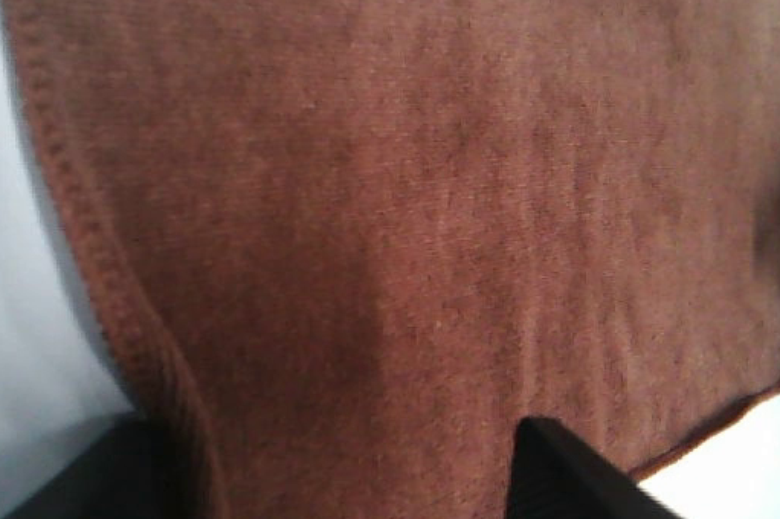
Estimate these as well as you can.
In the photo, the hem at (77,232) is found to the left of the gripper.
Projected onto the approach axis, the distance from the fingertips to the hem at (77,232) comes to 0.9 cm.
